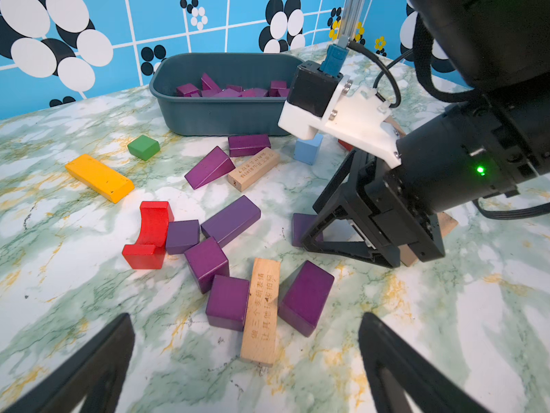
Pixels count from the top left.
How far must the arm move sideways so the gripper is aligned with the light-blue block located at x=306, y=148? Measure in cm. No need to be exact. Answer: 9 cm right.
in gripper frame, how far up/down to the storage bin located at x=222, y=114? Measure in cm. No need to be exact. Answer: 3 cm up.
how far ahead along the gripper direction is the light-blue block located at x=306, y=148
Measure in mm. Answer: 241 mm.
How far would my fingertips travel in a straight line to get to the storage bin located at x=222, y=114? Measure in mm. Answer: 279 mm.
